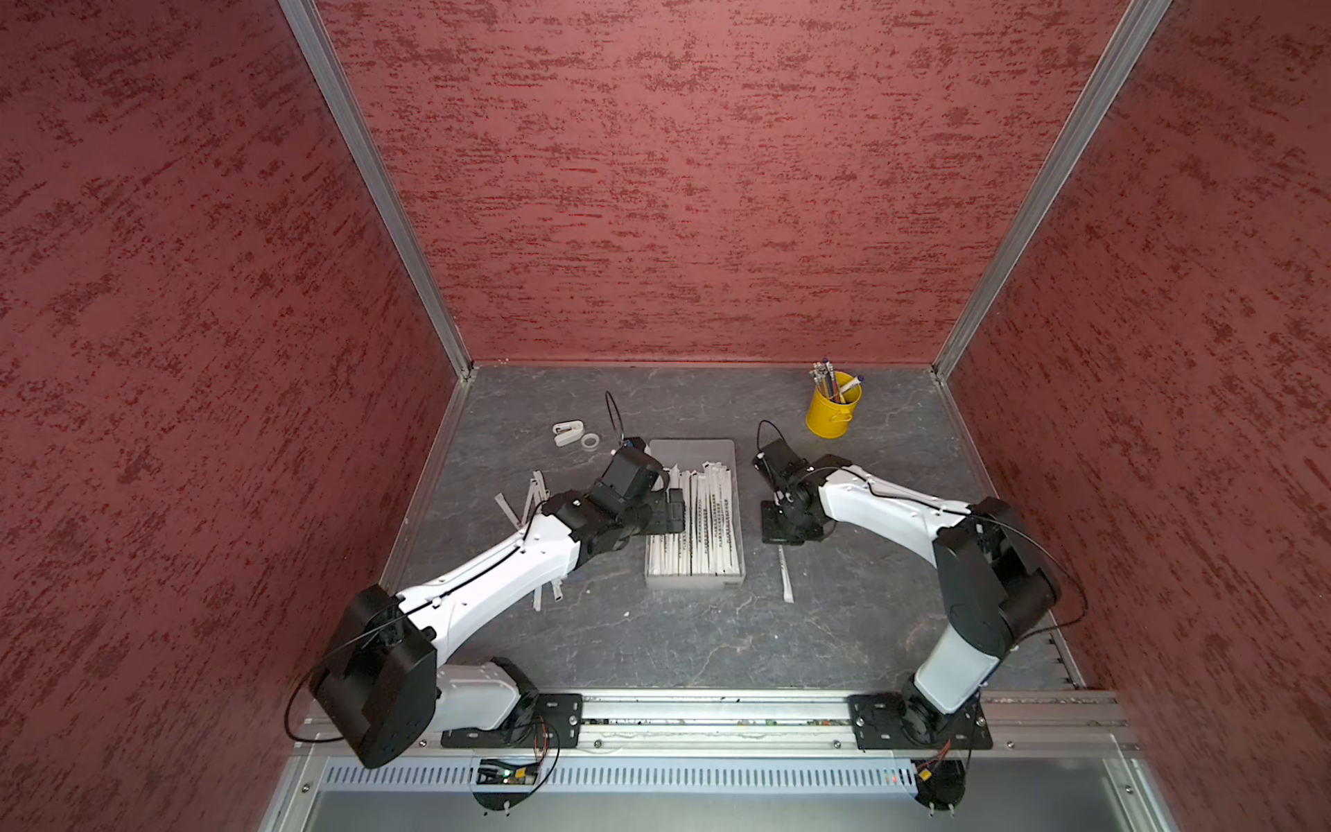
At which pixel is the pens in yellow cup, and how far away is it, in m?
(821, 373), 0.977 m
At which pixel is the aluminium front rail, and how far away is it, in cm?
(1077, 720), 77.5 cm
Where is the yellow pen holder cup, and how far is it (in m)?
(826, 418), 1.051 m
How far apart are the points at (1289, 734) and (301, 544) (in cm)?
126.3
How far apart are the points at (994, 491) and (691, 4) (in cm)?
106.0
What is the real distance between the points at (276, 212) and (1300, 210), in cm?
124.5
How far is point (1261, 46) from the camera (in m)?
0.59
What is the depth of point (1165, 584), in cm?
69.8
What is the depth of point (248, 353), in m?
0.65
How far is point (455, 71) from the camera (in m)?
0.78
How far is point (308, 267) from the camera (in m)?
0.75
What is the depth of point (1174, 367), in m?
0.69
